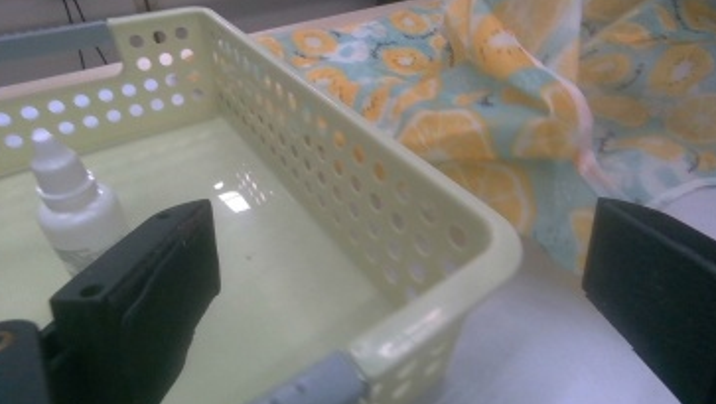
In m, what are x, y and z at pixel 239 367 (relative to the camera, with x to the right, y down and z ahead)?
(-0.050, 0.071, 0.184)

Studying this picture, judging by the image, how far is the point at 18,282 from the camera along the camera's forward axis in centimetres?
21.6

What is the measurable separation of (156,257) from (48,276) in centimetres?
19.8

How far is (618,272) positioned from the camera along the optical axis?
0.08 metres

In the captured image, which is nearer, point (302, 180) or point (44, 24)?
point (302, 180)

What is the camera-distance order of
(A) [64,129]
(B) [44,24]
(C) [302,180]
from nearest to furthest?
(C) [302,180] → (A) [64,129] → (B) [44,24]

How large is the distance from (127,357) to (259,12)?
1.69 m

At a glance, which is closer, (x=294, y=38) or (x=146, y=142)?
(x=146, y=142)

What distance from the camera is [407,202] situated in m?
0.17

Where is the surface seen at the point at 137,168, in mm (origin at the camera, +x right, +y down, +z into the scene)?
(-149, -23, 287)

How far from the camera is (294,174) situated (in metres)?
0.26

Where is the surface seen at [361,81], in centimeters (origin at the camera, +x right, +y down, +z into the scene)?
(0.4, -10.9, 38.6)

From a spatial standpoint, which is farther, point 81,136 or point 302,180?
point 81,136

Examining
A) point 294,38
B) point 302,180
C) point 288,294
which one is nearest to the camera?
point 288,294

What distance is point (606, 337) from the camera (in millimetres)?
195

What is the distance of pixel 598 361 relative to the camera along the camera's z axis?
0.616ft

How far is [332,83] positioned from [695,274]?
1.121ft

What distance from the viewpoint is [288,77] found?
0.22 meters

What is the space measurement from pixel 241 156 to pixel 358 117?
14.0cm

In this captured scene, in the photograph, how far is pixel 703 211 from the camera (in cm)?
26.1

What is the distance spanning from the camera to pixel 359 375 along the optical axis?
0.312ft

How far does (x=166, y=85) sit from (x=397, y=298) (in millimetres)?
231

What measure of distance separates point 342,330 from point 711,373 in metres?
0.15
